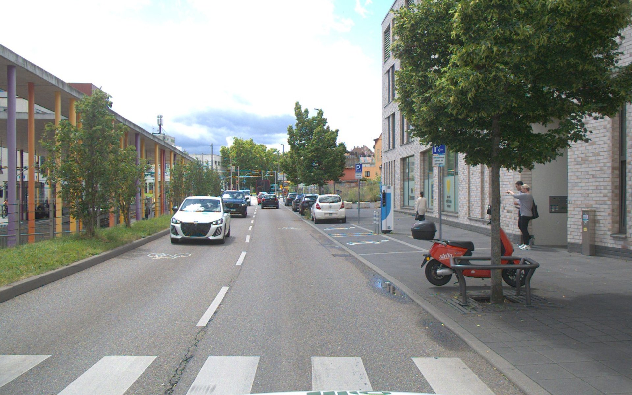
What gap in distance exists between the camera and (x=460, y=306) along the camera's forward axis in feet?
24.2

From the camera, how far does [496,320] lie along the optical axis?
664 cm

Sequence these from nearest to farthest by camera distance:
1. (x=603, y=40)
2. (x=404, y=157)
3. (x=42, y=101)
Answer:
(x=603, y=40) < (x=42, y=101) < (x=404, y=157)

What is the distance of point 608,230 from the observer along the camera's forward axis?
40.3ft

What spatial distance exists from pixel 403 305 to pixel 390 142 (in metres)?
33.4

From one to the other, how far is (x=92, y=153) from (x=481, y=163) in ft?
35.9

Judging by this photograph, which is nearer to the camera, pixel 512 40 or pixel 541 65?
pixel 512 40

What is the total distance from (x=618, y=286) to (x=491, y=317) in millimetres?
3073

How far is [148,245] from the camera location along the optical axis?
52.6 feet

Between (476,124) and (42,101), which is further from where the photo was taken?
(42,101)

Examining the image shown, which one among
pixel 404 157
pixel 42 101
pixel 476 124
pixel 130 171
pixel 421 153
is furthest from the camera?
pixel 404 157

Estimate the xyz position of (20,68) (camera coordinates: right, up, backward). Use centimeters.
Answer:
(-1102, 438, -1944)

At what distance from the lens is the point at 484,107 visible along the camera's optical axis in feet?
22.5

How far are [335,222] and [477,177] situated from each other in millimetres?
10615

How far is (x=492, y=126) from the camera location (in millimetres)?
8709

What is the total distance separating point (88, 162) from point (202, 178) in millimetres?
25969

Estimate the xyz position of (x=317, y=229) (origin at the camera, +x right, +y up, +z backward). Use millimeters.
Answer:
(-158, -1538, -24459)

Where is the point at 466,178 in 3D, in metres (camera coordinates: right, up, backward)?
(5.85, 0.61, -21.42)

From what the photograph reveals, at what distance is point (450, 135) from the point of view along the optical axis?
326 inches

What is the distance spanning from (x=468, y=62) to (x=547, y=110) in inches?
79.2

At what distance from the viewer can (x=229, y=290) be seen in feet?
29.2

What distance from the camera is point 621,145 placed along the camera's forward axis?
12122mm

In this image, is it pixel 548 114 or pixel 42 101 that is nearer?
pixel 548 114
